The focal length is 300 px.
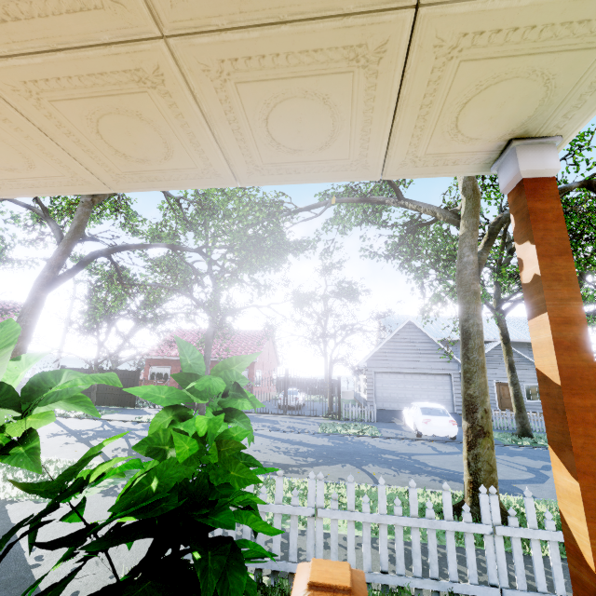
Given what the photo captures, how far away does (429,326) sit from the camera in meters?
30.3

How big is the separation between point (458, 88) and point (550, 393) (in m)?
1.50

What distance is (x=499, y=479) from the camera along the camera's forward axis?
8289mm

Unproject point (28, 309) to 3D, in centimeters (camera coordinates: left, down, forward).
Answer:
(781, 34, 863)

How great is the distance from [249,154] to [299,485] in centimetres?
760

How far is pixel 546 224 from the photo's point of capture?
5.09 ft

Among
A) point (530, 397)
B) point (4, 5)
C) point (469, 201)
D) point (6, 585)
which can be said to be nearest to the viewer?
point (4, 5)

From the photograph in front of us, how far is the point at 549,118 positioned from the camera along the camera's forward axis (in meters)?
1.53

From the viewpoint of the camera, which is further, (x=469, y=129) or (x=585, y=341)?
(x=469, y=129)

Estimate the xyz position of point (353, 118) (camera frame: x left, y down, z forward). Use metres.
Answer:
(-0.29, -0.95, 1.57)

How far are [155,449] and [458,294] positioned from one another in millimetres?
6511

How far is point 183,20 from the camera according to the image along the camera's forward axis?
1165mm

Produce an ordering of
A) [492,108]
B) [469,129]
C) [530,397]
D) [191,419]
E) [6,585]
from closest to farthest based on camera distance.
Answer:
[492,108] < [469,129] < [191,419] < [6,585] < [530,397]

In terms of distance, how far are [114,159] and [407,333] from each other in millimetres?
21078

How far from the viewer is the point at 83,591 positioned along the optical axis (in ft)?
10.6

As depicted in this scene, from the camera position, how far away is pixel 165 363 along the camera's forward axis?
2634cm

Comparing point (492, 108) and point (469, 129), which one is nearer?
point (492, 108)

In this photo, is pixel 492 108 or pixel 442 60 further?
pixel 492 108

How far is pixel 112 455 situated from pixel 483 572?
972 centimetres

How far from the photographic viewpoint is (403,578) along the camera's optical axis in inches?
131

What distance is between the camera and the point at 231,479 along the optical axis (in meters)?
1.69

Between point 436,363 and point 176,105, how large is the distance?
21.7 meters

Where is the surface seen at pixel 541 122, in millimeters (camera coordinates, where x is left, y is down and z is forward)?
(-1269, -915, 1553)
